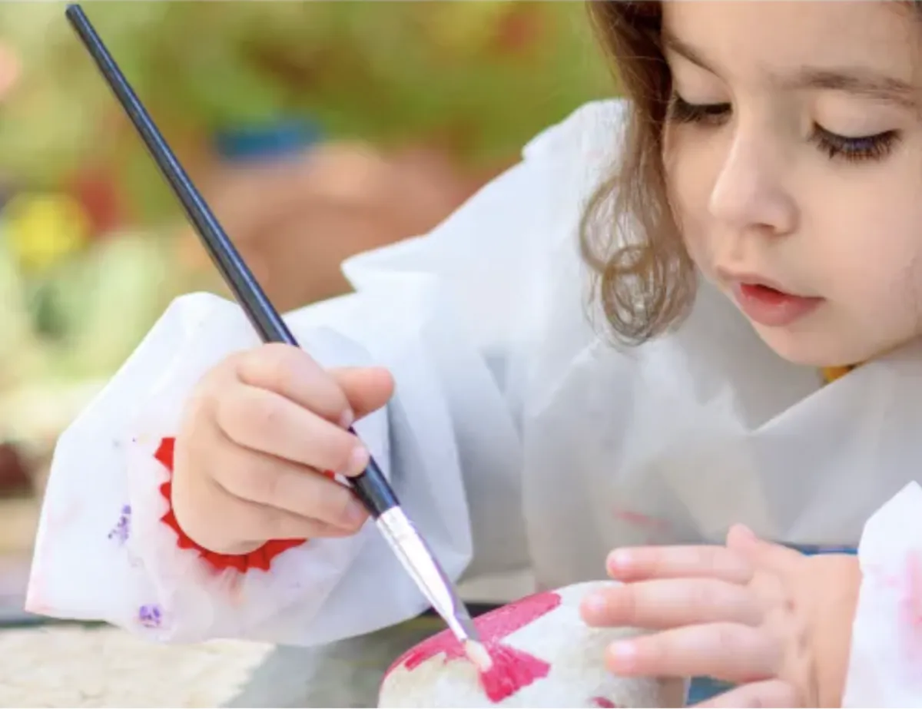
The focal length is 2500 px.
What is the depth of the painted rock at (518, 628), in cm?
58.1
